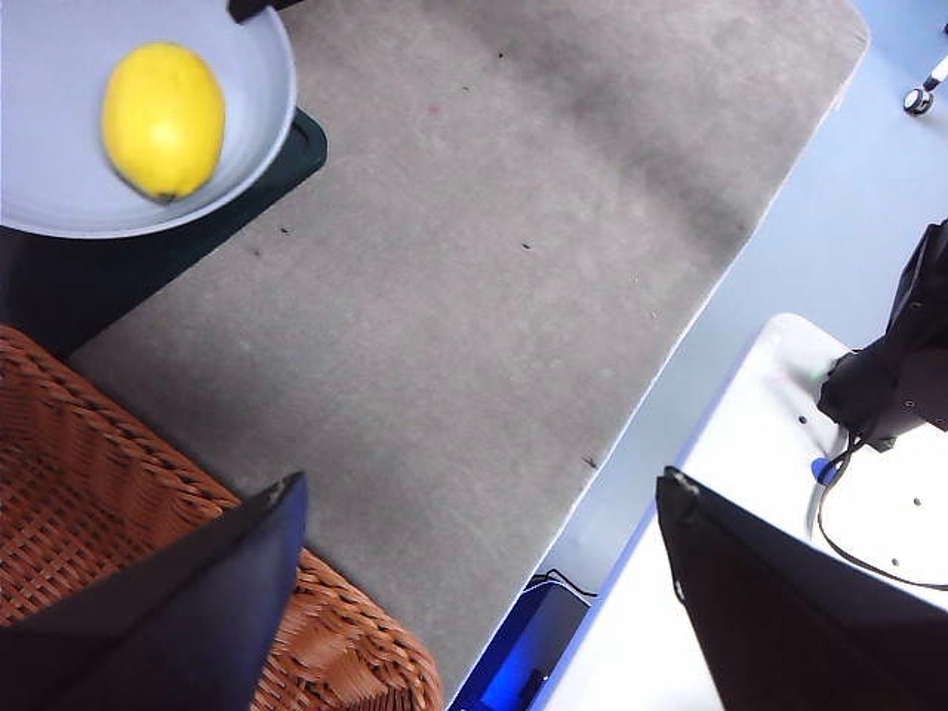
- I'd like the real length of the lemon, please.
A. 163mm
B. 500mm
C. 286mm
D. 93mm
- D.
